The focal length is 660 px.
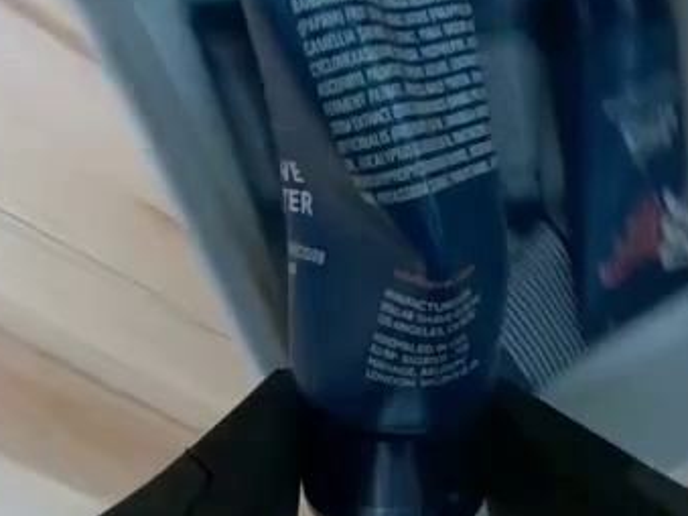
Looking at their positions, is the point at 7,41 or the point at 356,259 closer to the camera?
the point at 356,259

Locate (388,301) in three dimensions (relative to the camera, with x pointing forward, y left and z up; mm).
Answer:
(82, -5, -5)

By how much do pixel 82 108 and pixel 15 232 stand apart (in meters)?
0.04

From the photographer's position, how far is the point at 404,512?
0.09 metres

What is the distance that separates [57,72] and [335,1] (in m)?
0.13

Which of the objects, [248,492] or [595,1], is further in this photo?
[595,1]

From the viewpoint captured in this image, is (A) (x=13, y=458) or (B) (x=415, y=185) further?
(A) (x=13, y=458)

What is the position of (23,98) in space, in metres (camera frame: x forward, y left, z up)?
(0.173, 0.085, 0.042)

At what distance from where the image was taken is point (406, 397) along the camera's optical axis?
84 mm

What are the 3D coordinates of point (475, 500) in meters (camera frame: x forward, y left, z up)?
(0.093, -0.019, -0.035)

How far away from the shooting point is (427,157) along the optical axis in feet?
0.26

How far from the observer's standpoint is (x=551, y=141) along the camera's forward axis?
0.16m

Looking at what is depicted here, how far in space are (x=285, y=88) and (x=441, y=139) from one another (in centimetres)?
1.9

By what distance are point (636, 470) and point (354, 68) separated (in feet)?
0.18

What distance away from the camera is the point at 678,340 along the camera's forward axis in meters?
0.17

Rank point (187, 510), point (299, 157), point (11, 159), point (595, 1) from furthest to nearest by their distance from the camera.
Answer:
point (11, 159)
point (595, 1)
point (299, 157)
point (187, 510)

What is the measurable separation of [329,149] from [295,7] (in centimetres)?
1.6

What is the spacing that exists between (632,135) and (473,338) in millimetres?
101

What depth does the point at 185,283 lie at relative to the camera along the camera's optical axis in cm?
18.8

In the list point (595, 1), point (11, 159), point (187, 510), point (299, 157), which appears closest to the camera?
point (187, 510)

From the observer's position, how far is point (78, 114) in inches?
6.92

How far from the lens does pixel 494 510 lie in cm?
9.2

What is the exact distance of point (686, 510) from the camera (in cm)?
6.2
